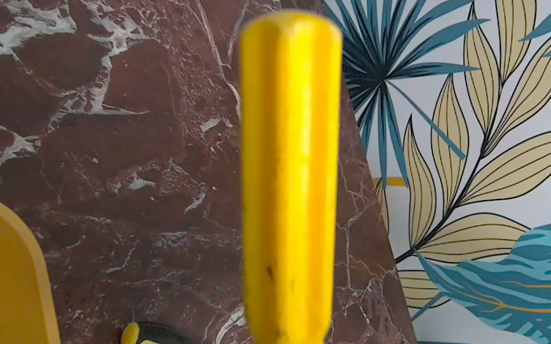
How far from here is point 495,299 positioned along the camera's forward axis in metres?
0.671

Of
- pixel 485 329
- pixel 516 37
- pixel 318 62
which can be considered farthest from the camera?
pixel 485 329

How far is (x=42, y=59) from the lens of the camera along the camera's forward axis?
1.074ft

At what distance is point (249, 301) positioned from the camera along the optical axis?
72 mm

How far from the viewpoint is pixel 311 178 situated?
65 millimetres

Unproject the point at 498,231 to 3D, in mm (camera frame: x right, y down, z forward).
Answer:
(356, 88, 664)

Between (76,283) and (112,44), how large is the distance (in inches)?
7.84

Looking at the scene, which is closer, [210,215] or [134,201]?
[134,201]

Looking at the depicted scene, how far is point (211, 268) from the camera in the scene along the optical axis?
39.8cm

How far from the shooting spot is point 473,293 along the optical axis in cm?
69.1

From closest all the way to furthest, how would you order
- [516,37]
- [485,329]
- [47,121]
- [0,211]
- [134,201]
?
1. [0,211]
2. [47,121]
3. [134,201]
4. [516,37]
5. [485,329]

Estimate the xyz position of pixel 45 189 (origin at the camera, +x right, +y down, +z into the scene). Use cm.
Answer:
(-16.3, 1.2, 30.3)

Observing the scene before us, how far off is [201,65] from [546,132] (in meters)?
0.512

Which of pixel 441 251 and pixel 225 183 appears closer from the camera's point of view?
pixel 225 183

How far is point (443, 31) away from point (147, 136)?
55.2 centimetres

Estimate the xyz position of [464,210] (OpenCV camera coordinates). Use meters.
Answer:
(0.316, 0.060, 0.695)

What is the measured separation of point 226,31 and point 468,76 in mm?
412

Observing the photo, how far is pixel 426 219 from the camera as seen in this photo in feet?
2.418

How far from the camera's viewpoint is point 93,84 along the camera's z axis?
0.355 m

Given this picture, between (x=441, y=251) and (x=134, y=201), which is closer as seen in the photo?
(x=134, y=201)

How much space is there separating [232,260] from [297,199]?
0.366 m

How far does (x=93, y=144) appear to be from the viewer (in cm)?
34.0

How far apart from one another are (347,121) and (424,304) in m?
0.334
